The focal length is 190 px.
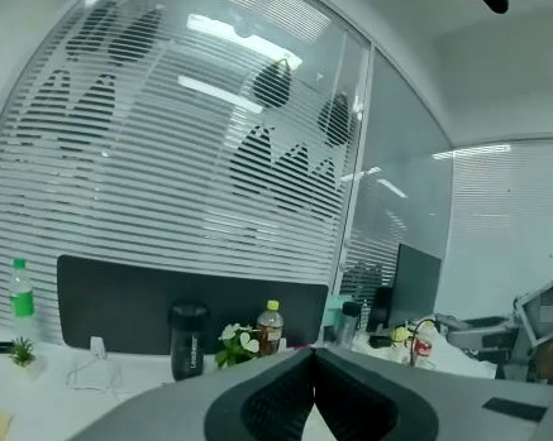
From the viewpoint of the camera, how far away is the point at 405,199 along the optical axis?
0.936 meters

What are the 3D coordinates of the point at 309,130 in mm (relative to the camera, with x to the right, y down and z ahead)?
(115, -342, 701)

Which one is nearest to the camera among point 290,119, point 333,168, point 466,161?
point 290,119

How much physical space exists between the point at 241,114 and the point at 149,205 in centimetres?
38.2

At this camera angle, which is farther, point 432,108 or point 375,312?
point 432,108

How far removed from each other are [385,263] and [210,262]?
2.670ft

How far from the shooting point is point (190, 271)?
0.510 meters

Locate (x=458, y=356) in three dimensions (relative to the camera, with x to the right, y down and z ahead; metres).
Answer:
(0.805, 0.585, 0.472)

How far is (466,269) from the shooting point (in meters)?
1.037

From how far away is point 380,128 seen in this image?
33.55 inches

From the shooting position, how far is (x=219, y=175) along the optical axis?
56.7cm

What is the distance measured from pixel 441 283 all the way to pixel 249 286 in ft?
5.355

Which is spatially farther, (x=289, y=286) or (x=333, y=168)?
(x=333, y=168)

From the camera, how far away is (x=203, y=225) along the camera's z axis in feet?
1.768

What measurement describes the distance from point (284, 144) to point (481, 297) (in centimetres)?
171.6

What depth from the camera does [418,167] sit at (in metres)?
1.010

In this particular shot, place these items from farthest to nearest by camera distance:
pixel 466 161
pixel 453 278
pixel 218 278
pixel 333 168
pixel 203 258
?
pixel 466 161 → pixel 453 278 → pixel 333 168 → pixel 203 258 → pixel 218 278

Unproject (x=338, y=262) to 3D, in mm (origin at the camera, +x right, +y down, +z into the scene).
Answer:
(237, 157, 691)

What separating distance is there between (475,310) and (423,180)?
110.1cm

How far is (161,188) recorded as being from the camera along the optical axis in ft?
1.631

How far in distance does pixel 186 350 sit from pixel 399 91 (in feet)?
5.109

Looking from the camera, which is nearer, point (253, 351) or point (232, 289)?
point (253, 351)

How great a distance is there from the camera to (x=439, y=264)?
88.0 cm
